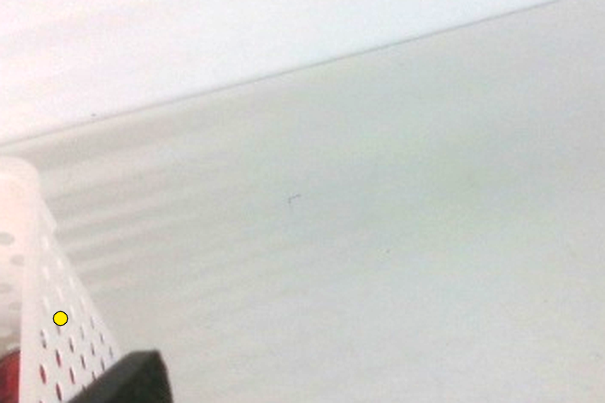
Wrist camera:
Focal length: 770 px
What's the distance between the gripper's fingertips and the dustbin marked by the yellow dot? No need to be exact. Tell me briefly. Approximately 25 cm.
